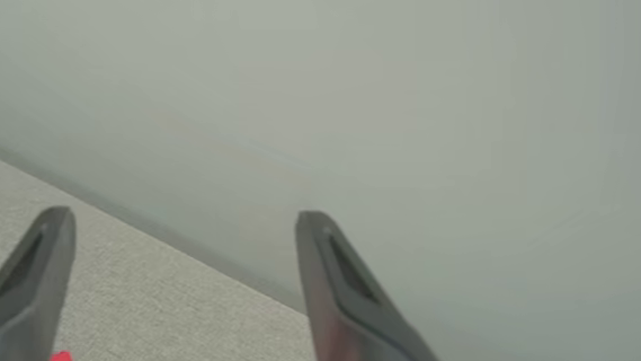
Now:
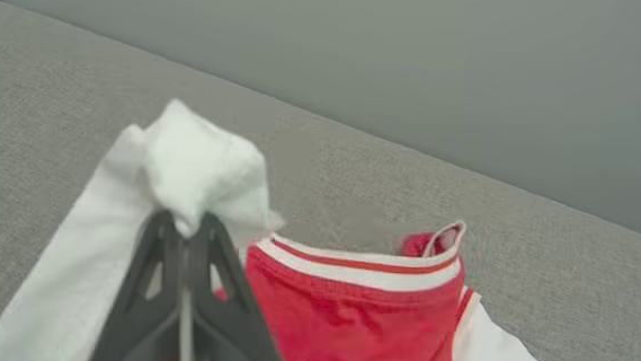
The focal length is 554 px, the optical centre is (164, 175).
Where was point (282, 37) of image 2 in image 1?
[198, 189]
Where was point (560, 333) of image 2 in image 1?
out of view
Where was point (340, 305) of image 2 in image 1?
out of view
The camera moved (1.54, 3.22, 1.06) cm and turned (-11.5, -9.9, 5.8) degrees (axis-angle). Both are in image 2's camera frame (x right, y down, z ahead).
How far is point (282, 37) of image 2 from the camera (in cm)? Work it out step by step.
Same point in image 1: (198, 189)
Lens distortion: small
With the camera's turn undone = (198, 189) rotated by (11.5, 9.9, -5.8) degrees = (293, 67)
Disparity in y = 67 − 37 = 30 px
Pixels from centre = 67 − 175 = -108 px
Depth = (focal length × move down − pixels from centre × move ahead) / disparity = (554 × 3.22 − (-108) × 1.06) / 30 = (1783.88 − (-114.48)) / 30 = 1898.36 / 30 = 63.3 cm
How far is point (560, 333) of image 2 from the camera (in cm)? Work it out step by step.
Same point in image 1: out of view, so can't triangulate
Depth by eye ≈ 29.3 cm
